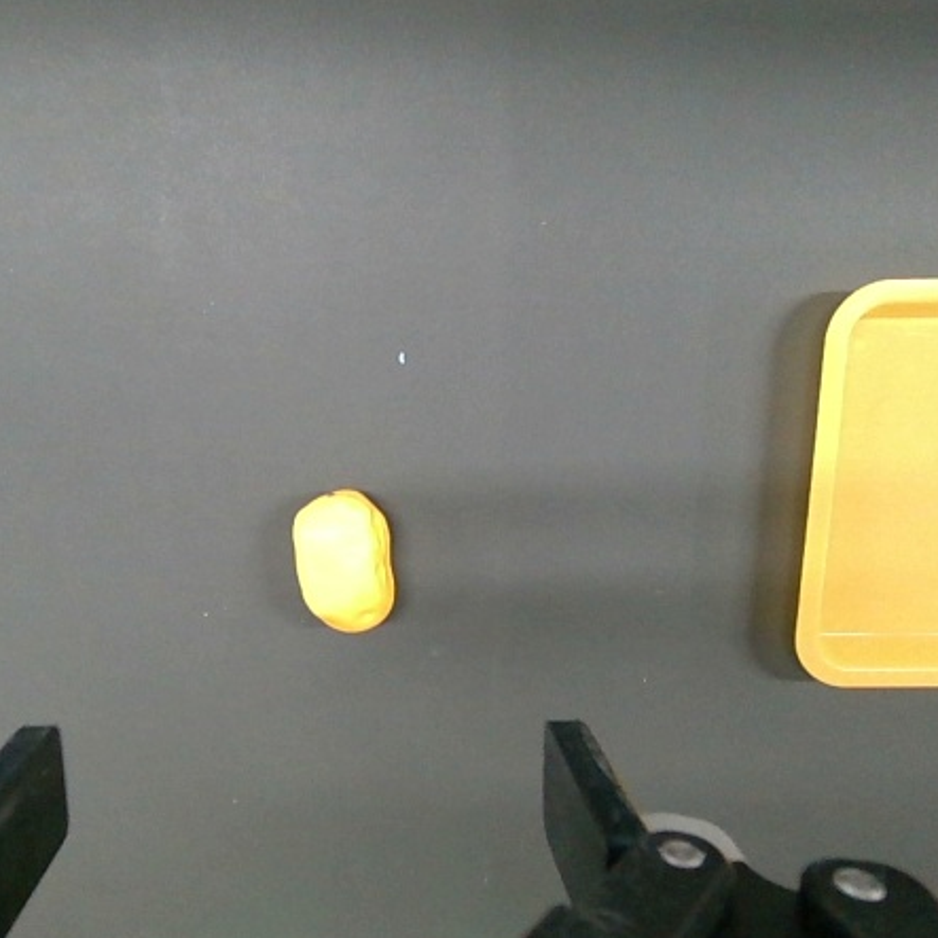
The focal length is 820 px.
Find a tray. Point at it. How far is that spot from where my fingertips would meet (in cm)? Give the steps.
Where the fingertips would meet: at (306, 776), depth ≈ 16.4 cm
Tray: at (913, 585), depth ≈ 53.9 cm
Ahead = object depth − fingertip depth = 53.9 − 16.4 = 37.5 cm
Right of the fingertips ≈ 37.8 cm
Down from the fingertips ≈ 1.7 cm
Total distance = √(ahead² + right² + down²) = √(37.5² + 37.8² + 1.7²) = 53.3 cm
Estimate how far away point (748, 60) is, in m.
0.49
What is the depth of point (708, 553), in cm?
54.2
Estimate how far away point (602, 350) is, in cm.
52.2
